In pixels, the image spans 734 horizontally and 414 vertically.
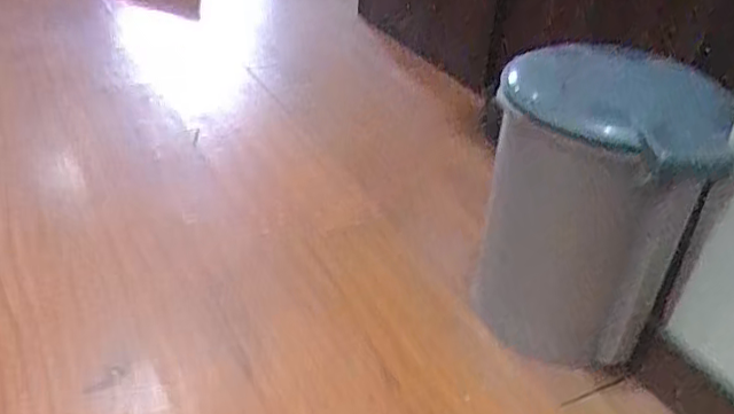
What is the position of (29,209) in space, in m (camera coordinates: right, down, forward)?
(-0.549, 0.004, 1.200)

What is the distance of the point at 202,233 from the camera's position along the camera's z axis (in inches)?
49.48

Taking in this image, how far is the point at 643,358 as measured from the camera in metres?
0.822

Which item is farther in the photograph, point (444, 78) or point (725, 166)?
point (444, 78)

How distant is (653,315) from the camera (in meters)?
0.792

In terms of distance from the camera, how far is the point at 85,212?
123.1 cm

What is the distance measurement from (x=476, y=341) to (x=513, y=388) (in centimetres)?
7.4

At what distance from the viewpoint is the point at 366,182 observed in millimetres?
1204

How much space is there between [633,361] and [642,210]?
0.636 ft

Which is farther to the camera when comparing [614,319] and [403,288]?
[403,288]

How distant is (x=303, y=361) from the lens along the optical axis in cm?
98.6

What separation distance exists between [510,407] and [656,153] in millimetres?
317

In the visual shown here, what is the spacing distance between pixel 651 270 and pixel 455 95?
69.8 centimetres

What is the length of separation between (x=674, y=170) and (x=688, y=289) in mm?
157

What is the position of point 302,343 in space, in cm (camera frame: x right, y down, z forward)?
(-9.0, 19.0, 102.7)

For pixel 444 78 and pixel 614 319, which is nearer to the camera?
pixel 614 319

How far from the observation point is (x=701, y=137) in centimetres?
70.6

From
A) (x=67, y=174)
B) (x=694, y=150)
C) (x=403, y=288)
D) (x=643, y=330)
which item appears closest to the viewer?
(x=694, y=150)

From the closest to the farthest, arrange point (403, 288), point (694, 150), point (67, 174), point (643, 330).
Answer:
point (694, 150)
point (643, 330)
point (403, 288)
point (67, 174)

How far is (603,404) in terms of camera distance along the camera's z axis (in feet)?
2.695

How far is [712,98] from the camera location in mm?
704

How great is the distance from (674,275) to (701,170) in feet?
0.427

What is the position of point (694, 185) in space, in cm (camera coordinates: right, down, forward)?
(31.3, -2.1, 70.1)
